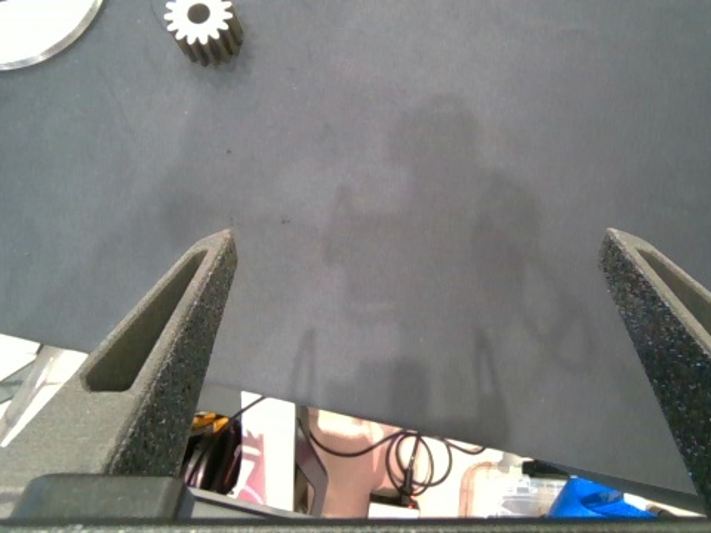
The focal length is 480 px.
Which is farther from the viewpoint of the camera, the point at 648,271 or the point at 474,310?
the point at 474,310

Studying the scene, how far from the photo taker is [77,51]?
327 mm

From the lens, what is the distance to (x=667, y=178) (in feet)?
0.97

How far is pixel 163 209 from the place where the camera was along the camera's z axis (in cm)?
30.6

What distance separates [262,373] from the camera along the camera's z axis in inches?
11.32

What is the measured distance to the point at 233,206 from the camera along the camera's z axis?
0.30 m

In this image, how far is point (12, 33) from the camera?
0.32 m

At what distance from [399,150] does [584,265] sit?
136mm

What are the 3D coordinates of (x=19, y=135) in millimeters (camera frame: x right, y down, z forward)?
(-218, -85, 319)

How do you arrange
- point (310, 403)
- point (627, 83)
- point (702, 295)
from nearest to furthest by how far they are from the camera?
point (702, 295) → point (310, 403) → point (627, 83)

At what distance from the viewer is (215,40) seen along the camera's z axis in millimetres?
300

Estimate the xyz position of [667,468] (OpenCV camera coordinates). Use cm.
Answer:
(18.1, 11.8, 27.0)

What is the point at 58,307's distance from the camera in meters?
0.30

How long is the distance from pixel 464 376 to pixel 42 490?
0.806 ft

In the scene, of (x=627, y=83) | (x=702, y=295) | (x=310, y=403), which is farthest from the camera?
(x=627, y=83)

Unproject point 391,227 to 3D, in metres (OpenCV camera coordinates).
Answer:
(0.023, -0.024, 0.298)

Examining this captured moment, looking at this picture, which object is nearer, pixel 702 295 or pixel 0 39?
pixel 702 295

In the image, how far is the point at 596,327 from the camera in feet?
0.93

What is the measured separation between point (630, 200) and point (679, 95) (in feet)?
0.27

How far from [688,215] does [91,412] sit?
1.098 feet

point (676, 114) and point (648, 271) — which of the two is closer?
point (648, 271)

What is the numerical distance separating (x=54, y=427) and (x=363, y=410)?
0.22m

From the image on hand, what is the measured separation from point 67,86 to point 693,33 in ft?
1.37
